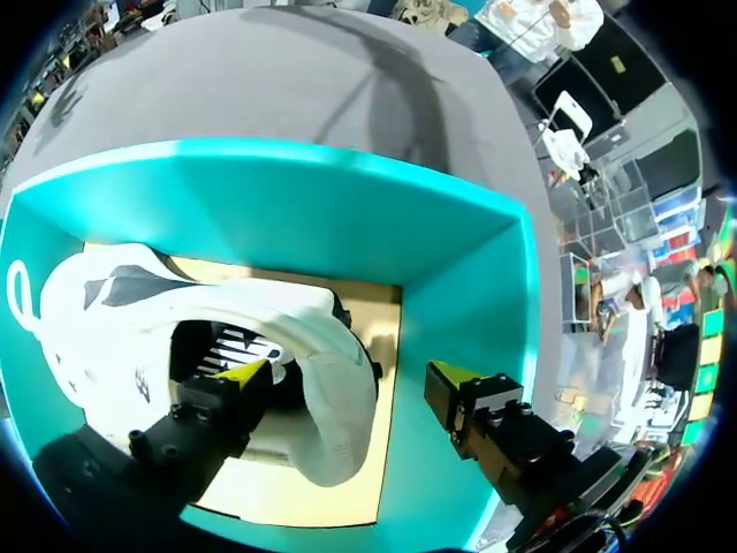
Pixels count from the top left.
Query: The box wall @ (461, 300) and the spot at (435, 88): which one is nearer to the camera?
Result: The box wall @ (461, 300).
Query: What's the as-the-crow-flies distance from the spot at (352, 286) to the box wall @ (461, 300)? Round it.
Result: 4 inches.
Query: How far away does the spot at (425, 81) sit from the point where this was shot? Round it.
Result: 11 inches.
